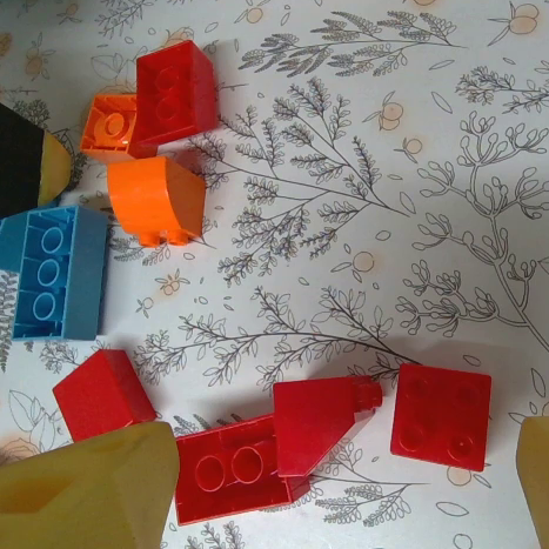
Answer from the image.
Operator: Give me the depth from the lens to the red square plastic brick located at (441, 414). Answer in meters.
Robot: Close to 0.155m.
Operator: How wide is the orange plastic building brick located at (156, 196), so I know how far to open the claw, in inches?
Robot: About 1.6in.
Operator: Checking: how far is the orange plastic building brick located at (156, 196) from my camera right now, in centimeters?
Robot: Looks like 19.9cm.
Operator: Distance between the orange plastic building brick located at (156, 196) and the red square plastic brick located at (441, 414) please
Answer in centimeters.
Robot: Roughly 14.6cm in a straight line.
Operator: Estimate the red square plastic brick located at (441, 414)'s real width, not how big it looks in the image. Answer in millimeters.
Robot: Probably around 31mm.
